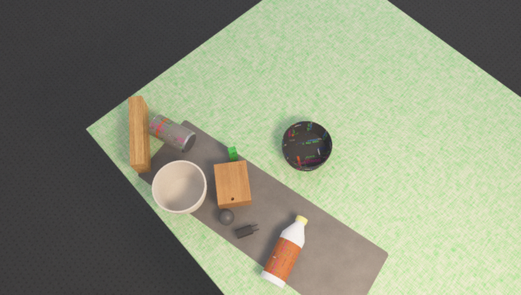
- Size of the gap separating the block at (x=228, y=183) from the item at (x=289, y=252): 11.1 cm
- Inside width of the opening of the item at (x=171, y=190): 12.9 cm
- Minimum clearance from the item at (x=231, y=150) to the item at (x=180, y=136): 10.8 cm
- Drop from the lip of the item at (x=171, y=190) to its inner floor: 8.5 cm
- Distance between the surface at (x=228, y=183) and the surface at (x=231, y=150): 9.0 cm
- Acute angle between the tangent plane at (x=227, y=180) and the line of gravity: 90 deg
